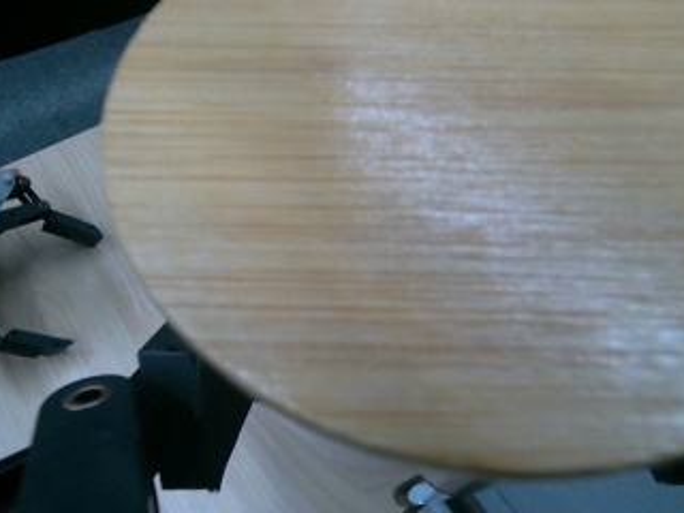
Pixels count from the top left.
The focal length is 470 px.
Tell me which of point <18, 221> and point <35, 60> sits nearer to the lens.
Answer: That's point <18, 221>.
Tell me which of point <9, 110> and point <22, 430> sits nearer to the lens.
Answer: That's point <22, 430>.
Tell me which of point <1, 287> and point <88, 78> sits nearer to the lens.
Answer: That's point <1, 287>.
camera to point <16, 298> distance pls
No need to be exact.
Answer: Around 15 inches.
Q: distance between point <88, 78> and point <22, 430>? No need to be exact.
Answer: It's about 48 inches.
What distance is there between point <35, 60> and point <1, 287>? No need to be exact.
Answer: Roughly 48 inches.
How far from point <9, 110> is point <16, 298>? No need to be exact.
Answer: Estimated: 43 inches.
